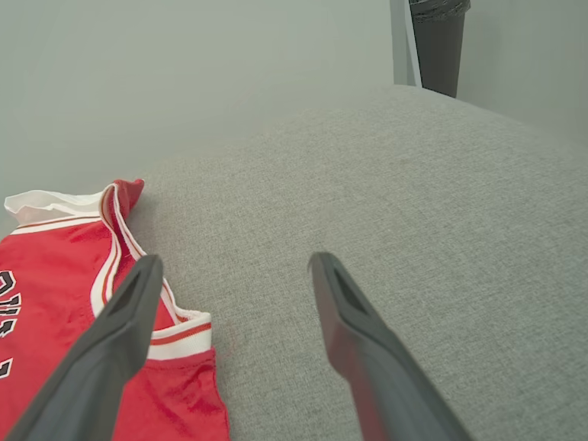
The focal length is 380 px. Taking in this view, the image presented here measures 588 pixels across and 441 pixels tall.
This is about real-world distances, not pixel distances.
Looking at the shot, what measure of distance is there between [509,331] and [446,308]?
29mm

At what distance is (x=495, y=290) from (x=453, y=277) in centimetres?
2.0

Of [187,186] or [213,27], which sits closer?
[187,186]

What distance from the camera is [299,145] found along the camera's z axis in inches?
15.51

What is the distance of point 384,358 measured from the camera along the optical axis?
7.5cm

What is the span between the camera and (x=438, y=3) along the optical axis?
109.5 centimetres

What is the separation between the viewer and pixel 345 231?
0.268 meters

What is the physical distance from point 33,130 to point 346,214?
0.649 meters

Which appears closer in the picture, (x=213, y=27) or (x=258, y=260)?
(x=258, y=260)

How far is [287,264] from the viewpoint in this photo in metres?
0.250

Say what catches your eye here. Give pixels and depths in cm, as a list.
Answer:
- dark waste bin (439, 31): 113.9 cm

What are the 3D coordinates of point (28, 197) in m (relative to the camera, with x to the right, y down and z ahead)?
(-0.250, -0.022, 0.319)

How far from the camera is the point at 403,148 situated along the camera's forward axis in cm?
35.0

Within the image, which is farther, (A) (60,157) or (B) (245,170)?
(A) (60,157)

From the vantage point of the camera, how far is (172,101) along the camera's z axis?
0.692 meters

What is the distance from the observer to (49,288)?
247 mm

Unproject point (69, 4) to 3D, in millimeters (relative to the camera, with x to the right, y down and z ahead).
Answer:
(-358, -352, 560)

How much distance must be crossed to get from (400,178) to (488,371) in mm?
159
